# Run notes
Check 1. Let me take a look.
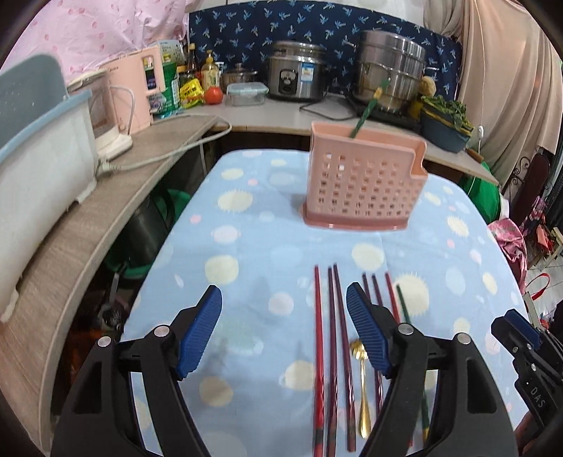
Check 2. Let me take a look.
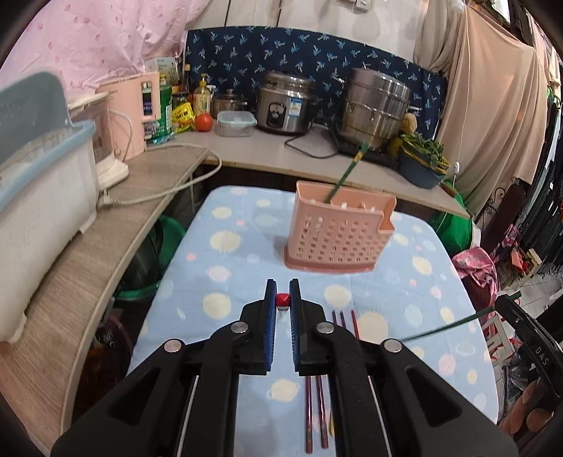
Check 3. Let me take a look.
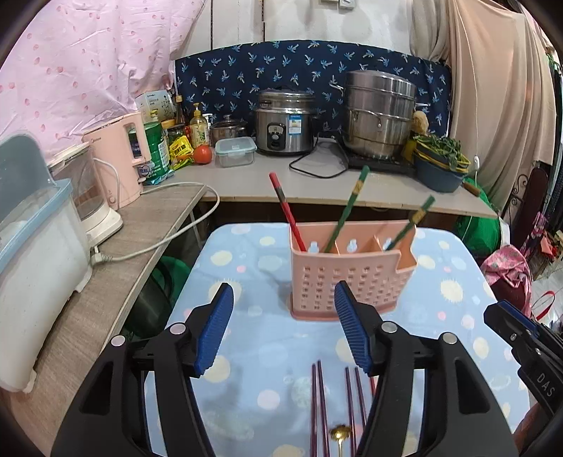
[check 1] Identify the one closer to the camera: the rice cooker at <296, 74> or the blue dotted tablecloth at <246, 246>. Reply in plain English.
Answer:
The blue dotted tablecloth is nearer the lens.
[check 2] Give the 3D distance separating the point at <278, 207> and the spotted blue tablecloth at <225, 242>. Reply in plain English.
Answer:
Around 17.3 cm, point to point.
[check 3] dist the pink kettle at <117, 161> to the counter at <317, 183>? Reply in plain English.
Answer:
Straight line: 58.3 cm.
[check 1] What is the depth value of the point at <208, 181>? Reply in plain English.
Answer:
About 42.3 cm.
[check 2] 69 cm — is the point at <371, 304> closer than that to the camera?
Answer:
yes
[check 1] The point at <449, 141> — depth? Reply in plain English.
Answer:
I'd say 57.4 cm.
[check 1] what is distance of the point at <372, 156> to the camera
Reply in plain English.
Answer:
The depth is 24.4 cm.
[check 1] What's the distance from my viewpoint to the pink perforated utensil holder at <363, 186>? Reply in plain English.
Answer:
I'd say 27.8 cm.
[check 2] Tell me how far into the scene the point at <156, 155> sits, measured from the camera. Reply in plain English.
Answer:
Somewhere near 52.8 cm.
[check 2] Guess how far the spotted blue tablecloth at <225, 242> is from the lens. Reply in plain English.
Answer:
Maybe 42.2 cm.
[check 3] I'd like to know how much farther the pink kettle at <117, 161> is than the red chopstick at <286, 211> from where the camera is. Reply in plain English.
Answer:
By about 16.1 cm.
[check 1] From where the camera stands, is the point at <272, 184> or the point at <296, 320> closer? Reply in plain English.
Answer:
The point at <296, 320> is closer.
